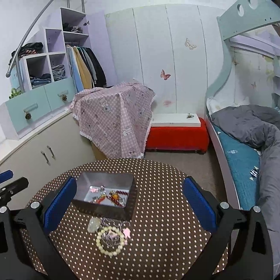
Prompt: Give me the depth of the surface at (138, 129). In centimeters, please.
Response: 124.8 cm

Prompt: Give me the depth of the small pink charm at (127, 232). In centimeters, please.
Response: 22.9 cm

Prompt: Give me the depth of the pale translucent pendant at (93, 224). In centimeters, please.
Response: 24.8 cm

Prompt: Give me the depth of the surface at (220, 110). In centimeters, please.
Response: 119.9 cm

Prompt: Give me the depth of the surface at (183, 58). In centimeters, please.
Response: 126.2 cm

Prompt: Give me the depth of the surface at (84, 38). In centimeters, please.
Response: 123.4 cm

